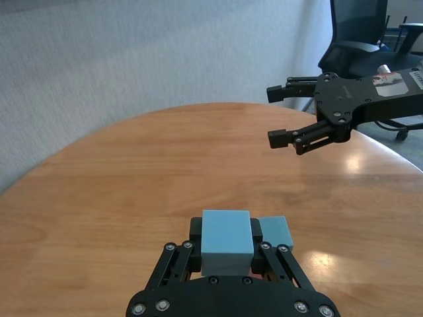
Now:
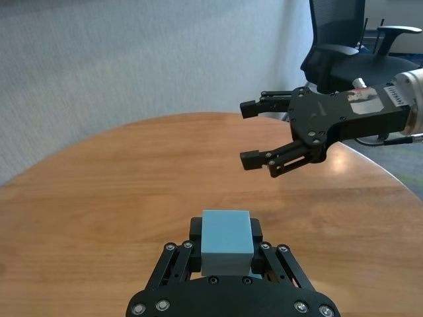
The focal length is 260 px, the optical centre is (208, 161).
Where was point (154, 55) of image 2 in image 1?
[178, 47]
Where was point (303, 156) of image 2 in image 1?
[328, 136]
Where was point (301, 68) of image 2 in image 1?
[319, 65]
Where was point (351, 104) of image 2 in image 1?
[377, 88]
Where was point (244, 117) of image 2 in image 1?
[269, 101]
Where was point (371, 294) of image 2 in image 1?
[389, 269]
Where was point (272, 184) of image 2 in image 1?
[293, 169]
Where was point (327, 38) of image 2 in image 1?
[347, 35]
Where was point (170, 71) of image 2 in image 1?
[191, 63]
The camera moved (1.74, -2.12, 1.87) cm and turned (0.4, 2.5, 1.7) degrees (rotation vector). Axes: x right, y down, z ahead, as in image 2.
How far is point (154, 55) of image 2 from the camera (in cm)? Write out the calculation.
Match in image 1: (178, 47)
Lens distortion: small
Corrected for the turn = (178, 47) rotated by (-0.4, -2.5, -1.7) degrees = (163, 50)
Disparity in x = 163 − 154 = 9 px, too small to triangulate
Depth ≈ 61.5 cm
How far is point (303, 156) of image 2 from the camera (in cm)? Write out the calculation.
Match in image 1: (328, 136)
Lens distortion: small
Corrected for the turn = (328, 136) rotated by (-0.4, -2.5, -1.7) degrees = (314, 135)
Disparity in y = 135 − 156 = -21 px
Pixels from centre = 135 − 161 = -26 px
Depth = (focal length × move down − pixels from centre × move ahead) ÷ disparity = (260 × (-2.12) − (-26) × 1.87) ÷ (-21) = (-551.2 − (-48.62)) ÷ (-21) = -502.58 ÷ (-21) = 23.9 cm
